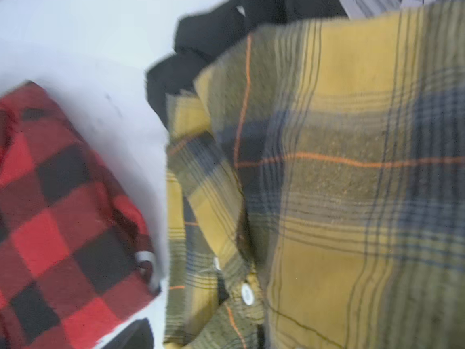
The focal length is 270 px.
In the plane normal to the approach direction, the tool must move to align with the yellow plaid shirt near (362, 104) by 3.7cm right and 6.1cm up.
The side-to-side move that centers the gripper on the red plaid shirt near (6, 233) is 18.8cm left.
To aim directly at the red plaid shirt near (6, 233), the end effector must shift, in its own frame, down.
